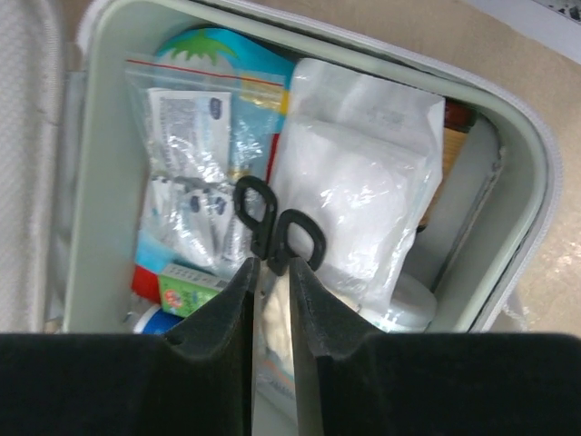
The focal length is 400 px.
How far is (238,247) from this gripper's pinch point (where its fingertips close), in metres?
0.096

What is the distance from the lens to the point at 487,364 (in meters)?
0.033

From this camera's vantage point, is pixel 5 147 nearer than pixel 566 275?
Yes

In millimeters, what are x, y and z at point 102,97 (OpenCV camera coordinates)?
(-102, -65, 210)

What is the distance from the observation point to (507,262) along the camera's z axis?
157mm

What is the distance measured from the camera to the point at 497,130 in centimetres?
21.0

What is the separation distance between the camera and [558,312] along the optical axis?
0.231 metres

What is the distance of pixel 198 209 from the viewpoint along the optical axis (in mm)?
232

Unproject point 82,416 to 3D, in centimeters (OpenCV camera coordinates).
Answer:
(-1.6, 1.5, 3.0)

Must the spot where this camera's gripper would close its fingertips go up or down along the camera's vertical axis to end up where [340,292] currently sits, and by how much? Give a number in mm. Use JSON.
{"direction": "down", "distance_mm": 22}

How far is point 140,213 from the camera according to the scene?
0.285 metres

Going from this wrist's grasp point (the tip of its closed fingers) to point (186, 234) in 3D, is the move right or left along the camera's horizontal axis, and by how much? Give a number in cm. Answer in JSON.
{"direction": "left", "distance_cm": 5.6}

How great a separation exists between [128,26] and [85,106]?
4.7 cm

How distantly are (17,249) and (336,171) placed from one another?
0.586ft

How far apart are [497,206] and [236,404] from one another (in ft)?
0.558

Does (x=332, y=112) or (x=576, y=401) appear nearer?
(x=576, y=401)

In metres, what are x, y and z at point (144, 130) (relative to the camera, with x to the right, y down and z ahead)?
(-0.086, -0.052, 0.230)

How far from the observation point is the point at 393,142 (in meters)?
0.180

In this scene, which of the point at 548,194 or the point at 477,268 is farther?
the point at 477,268

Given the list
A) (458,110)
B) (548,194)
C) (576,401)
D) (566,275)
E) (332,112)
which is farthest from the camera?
(566,275)

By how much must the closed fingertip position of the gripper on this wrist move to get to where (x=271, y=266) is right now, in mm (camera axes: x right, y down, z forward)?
(-5, 10, 78)

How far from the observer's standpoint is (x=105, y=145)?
226 millimetres

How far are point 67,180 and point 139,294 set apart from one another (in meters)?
0.121

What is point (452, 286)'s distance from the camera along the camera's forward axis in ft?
0.688

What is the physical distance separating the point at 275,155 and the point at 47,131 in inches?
4.60

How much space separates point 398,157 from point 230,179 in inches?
3.78

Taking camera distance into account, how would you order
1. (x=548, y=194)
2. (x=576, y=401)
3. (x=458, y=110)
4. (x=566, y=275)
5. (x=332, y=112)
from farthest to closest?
(x=566, y=275)
(x=332, y=112)
(x=458, y=110)
(x=548, y=194)
(x=576, y=401)
